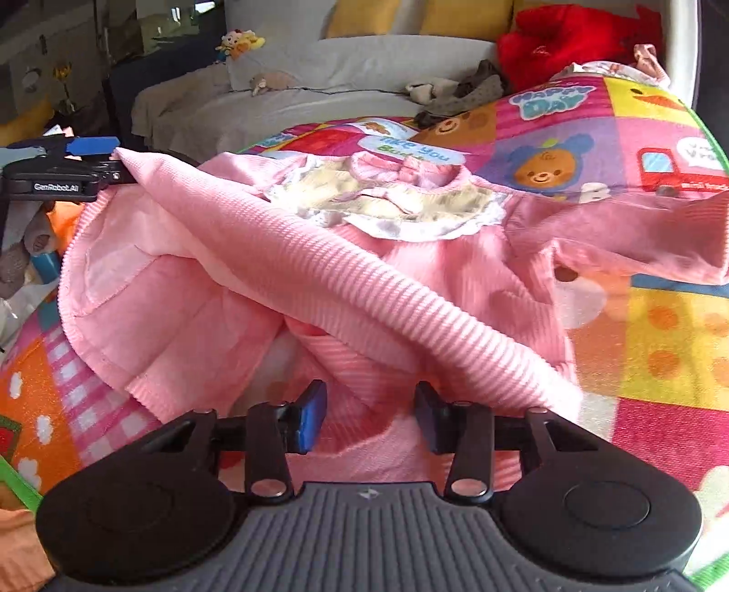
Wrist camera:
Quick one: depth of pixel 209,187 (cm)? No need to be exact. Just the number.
16
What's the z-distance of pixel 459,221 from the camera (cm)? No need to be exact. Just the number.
26
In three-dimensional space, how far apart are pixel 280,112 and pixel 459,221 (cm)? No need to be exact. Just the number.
104
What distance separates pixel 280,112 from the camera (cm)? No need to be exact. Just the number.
101
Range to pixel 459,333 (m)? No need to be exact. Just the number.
0.11
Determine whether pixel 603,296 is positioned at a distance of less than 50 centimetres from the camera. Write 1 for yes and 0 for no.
1
